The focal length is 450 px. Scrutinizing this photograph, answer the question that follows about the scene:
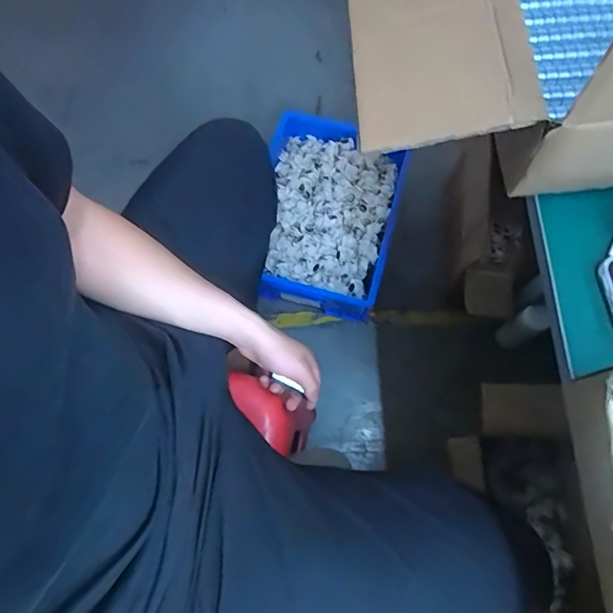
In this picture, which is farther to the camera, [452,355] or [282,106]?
[282,106]

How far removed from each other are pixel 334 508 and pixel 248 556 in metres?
0.097

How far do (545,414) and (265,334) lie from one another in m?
0.635

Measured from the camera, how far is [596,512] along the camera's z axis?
0.365m

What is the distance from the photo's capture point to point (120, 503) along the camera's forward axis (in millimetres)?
338

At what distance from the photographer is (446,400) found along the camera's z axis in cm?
100.8

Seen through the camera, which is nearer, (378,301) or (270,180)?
(270,180)

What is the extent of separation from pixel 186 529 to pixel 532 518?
2.798 ft

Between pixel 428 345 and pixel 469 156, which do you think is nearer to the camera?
pixel 469 156

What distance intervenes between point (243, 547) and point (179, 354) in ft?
0.692

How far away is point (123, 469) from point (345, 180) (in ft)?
3.045

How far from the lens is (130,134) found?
2154mm

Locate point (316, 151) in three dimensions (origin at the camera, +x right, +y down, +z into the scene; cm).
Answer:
(2.6, -40.0, 117.0)

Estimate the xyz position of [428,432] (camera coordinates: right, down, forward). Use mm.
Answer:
(276, 285, 1024)

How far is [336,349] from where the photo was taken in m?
1.096

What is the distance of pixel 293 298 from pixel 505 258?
22.15 inches

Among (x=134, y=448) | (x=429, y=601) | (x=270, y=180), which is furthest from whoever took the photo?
(x=270, y=180)

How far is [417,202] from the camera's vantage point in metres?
1.101

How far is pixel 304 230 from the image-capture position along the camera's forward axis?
1084 millimetres

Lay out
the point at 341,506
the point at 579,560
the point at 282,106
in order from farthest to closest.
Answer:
the point at 282,106 → the point at 579,560 → the point at 341,506

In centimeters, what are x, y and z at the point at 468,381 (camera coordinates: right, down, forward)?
(35.9, 16.7, 100.3)

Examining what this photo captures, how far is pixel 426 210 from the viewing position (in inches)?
42.58

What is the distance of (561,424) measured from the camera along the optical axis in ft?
2.864
